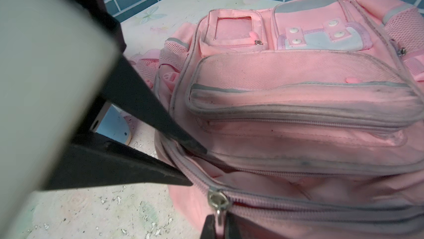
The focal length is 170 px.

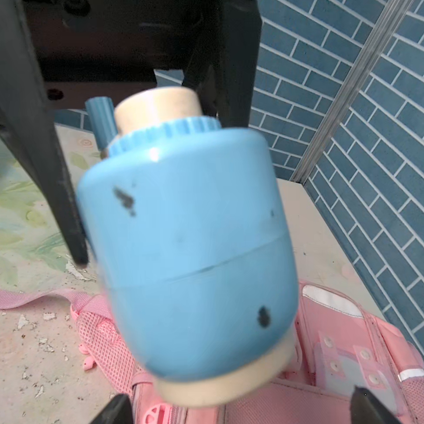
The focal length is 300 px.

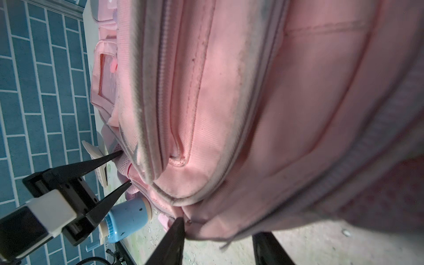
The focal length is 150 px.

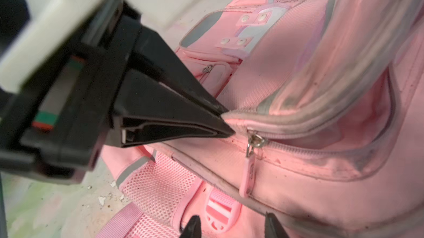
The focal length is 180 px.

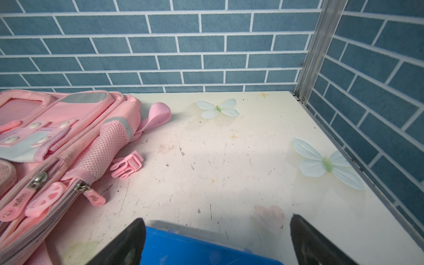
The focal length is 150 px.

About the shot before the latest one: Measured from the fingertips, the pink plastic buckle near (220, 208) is 4.4cm away.
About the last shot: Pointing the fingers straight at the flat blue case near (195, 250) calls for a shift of 1.9cm to the left and 6.9cm down.
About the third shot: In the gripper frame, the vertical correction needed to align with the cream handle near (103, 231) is 15.6cm down.
